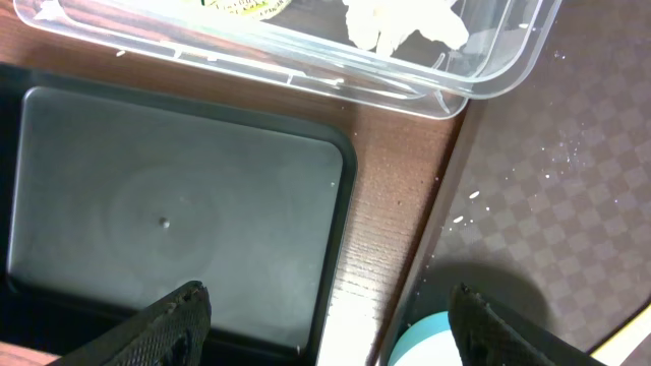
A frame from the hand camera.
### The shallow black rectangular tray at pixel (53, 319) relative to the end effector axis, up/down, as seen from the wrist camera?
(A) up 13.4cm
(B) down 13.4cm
B

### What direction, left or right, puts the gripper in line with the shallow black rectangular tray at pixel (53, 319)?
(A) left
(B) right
A

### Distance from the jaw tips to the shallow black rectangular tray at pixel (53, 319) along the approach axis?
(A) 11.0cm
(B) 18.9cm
A

